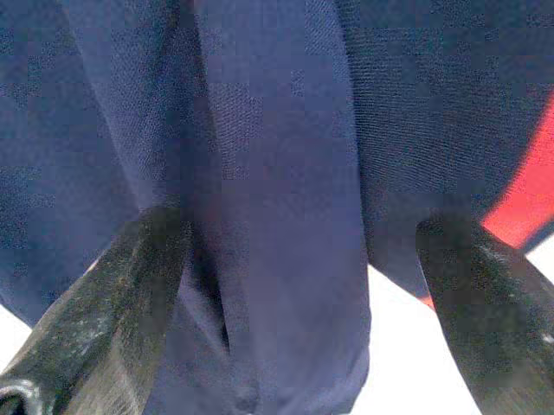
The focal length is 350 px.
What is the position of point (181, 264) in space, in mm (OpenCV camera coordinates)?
(-27, 15, 92)

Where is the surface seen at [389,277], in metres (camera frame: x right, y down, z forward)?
(0.039, 0.025, 0.126)

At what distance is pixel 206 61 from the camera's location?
0.246 feet

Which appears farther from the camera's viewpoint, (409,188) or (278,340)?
(278,340)

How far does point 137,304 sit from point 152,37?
0.195 ft

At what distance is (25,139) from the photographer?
4.10 inches

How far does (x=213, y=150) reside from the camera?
91 millimetres

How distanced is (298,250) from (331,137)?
36 mm

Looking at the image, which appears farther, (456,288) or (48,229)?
(48,229)

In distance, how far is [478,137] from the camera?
0.086 meters

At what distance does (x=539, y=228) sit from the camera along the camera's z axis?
0.097m

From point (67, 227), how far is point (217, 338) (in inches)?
2.68

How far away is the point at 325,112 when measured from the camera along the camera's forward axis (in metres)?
0.089

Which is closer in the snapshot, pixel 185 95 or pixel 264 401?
pixel 185 95

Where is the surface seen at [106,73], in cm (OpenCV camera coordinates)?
(-4.2, -3.3, 8.4)

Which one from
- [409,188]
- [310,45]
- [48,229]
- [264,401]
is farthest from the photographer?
[264,401]

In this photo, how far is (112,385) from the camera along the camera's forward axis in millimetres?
58

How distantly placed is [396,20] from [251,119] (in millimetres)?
40

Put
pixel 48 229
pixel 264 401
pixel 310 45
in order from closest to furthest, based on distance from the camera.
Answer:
pixel 310 45, pixel 48 229, pixel 264 401

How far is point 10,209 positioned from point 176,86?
81 mm

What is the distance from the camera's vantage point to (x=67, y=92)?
3.77 inches

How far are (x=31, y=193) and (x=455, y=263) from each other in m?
0.130

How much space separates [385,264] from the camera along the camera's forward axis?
12.4 centimetres
